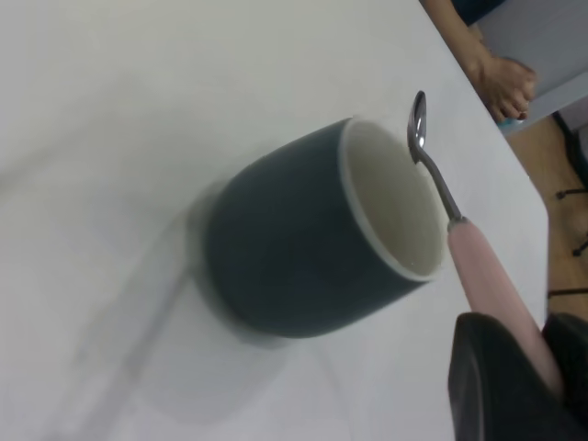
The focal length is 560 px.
> Compute the depth of the grey cup at column 294, row 248 in camera coordinates. (in millimeters)
It's roughly 231 millimetres from the lens.
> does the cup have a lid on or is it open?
The cup is open, with no lid on it.
> In this picture, how far from the camera is pixel column 571, row 223 in millimeters?
3765 millimetres from the camera.
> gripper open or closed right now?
It's closed on the handle of the spoon.
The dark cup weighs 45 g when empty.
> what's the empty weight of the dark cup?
The dark cup weighs 45 g empty.
> What's the additional depth of pixel column 208, row 121 compared with pixel column 126, row 240 in millimeters?
It's 68 millimetres deeper.
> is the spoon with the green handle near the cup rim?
There's a spoon near the cup rim, but its handle is pink, not green.
